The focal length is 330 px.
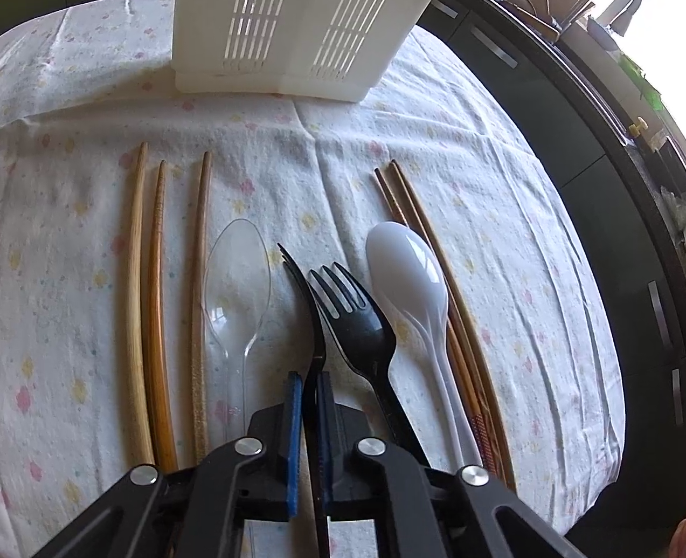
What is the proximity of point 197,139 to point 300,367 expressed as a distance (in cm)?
12.8

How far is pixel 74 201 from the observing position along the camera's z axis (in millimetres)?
116

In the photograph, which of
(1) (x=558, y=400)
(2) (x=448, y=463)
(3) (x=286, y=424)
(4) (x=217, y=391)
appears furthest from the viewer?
(1) (x=558, y=400)

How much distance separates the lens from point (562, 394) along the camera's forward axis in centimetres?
19.2

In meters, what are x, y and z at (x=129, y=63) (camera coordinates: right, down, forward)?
(-0.144, -0.158, 0.161)

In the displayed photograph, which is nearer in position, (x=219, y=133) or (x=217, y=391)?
(x=217, y=391)

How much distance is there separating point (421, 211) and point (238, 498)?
0.17m

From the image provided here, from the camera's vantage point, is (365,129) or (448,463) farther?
(365,129)

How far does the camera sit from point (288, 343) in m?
0.13

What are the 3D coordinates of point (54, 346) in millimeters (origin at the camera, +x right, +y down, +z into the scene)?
(-114, 25, 93)

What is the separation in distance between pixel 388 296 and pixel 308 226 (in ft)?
0.17

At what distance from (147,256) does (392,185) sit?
5.52 inches

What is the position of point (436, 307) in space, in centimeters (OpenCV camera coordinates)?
(4.5, 1.3, 15.4)

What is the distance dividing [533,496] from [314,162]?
0.25m

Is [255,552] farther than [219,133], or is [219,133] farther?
[219,133]

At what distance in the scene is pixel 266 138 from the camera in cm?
16.9

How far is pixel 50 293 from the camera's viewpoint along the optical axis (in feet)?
0.33

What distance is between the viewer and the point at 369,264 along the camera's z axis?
6.39 inches

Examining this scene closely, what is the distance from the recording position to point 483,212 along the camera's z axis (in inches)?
8.76

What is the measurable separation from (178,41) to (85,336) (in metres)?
0.16

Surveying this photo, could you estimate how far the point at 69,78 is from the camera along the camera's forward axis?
139 mm

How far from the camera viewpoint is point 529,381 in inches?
7.18

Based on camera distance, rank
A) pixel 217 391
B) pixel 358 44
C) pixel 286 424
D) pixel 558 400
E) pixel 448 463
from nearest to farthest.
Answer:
pixel 286 424 → pixel 217 391 → pixel 448 463 → pixel 358 44 → pixel 558 400
